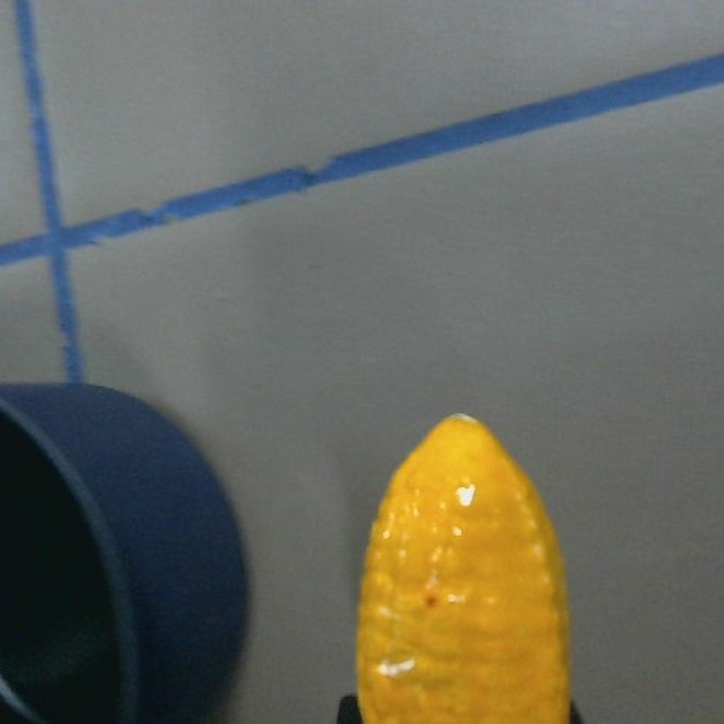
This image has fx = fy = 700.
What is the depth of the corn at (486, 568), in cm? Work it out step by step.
True size ≈ 3.3 cm
Endpoints: (364, 568), (564, 568)
Size in pixels = 564 - 364 = 200 px
Distance = focal length × true size / size in pixels = 700 × 3.3 / 200 = 11.6 cm
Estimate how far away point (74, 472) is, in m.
0.217
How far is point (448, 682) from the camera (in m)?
0.104
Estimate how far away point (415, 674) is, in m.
0.105
